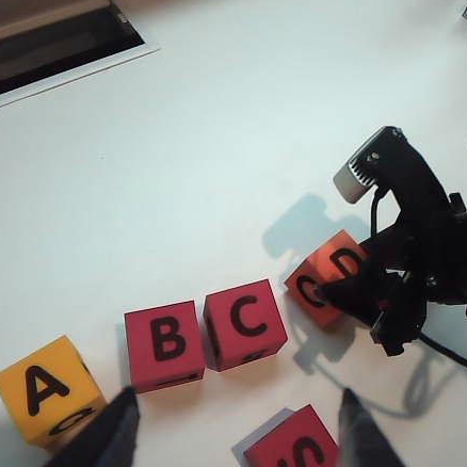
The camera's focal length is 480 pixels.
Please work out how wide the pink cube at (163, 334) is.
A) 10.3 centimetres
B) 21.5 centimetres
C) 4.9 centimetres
C
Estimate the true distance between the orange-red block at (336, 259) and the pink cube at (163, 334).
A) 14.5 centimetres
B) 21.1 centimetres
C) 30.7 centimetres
A
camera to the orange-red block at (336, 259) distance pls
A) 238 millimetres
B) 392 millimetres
B
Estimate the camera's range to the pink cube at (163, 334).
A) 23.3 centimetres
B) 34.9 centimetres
B
